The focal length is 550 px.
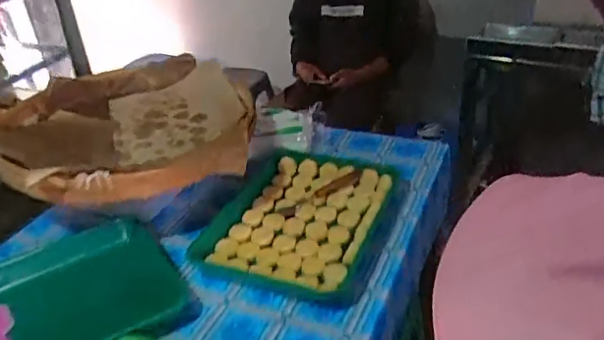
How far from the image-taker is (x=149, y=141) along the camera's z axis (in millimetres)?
1054

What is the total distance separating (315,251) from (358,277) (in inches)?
3.55

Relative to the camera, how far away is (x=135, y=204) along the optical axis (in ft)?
3.048

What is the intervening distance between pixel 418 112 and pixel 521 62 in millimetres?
305

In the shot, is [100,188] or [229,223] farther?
[229,223]

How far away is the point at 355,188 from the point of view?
0.989 m

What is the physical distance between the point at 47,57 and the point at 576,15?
1.592 meters

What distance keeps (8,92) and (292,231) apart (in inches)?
45.75

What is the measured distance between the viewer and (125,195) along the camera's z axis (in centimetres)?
87.7

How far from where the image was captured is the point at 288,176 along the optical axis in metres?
1.073

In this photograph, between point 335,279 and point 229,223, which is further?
point 229,223

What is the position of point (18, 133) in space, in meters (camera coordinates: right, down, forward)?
(-0.527, -0.068, 1.017)

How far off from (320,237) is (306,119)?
0.344m

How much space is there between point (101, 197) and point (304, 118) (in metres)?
0.471

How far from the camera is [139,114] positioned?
3.920 feet

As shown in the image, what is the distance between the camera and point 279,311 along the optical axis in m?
0.800

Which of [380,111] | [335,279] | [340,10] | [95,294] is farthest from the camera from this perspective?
[340,10]

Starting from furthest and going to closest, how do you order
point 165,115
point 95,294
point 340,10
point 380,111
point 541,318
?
point 340,10 > point 380,111 > point 165,115 > point 95,294 > point 541,318

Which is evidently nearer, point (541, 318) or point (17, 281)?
point (541, 318)

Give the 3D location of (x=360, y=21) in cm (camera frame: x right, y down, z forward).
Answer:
(21.0, -53.4, 196.3)

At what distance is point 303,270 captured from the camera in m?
0.838

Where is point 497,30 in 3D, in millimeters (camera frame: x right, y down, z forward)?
(499, -356, 1399)

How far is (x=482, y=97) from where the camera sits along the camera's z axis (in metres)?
1.589
